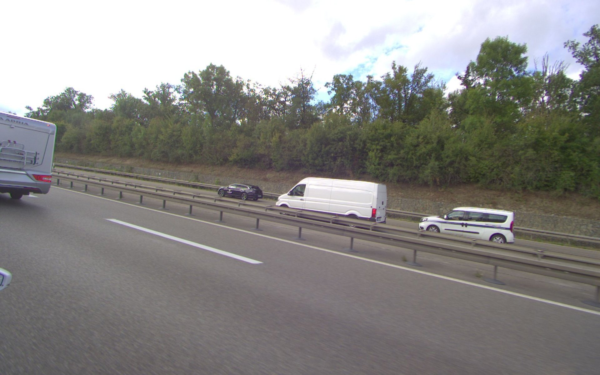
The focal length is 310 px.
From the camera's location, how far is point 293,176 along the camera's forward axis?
34226 mm

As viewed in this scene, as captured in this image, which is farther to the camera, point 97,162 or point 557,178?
point 97,162

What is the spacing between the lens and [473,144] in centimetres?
2550

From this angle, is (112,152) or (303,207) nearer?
(303,207)

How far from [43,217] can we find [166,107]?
5178cm

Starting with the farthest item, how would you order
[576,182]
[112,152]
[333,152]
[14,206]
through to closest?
1. [112,152]
2. [333,152]
3. [576,182]
4. [14,206]

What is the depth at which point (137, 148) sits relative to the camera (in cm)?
5049

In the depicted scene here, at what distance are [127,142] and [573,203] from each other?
194ft

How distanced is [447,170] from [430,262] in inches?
741

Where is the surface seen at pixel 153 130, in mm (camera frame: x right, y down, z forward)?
(-23508, -9962, 49114)

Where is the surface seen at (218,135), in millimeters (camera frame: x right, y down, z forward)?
(-11735, -8277, 43709)

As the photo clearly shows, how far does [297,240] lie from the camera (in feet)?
34.7

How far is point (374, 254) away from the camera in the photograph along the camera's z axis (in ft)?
32.2

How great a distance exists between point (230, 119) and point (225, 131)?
3.41 metres

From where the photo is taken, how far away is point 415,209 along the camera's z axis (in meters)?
26.0

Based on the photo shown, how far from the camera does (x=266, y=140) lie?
126 ft

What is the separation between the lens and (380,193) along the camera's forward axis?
15843 millimetres

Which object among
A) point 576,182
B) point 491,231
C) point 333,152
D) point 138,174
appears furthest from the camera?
point 138,174

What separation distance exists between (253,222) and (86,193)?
412 inches

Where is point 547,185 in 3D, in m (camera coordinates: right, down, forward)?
(19.08, -0.79, 23.91)

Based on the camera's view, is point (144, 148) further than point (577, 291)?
Yes

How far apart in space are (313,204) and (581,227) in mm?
18134

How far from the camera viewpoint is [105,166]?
170 ft
